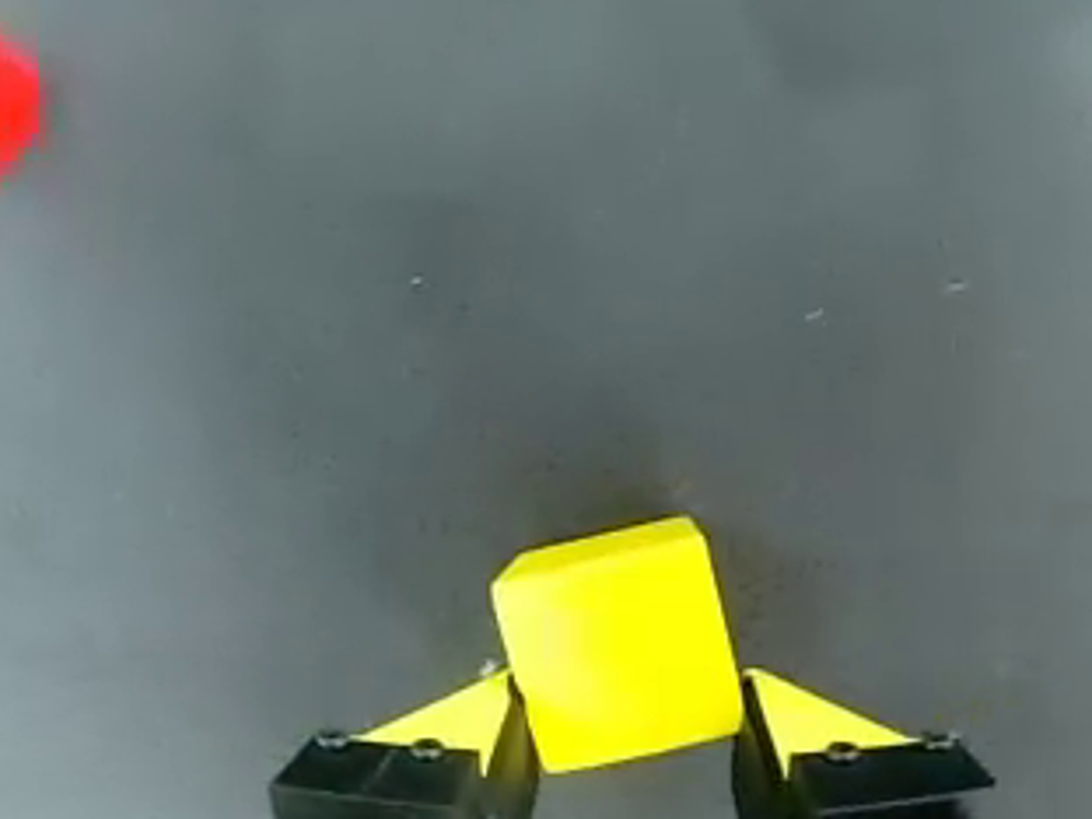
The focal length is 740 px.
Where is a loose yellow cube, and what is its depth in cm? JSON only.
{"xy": [607, 642], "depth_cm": 9.6}
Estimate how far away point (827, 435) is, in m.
0.125
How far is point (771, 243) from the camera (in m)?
0.129
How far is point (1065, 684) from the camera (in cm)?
11.8
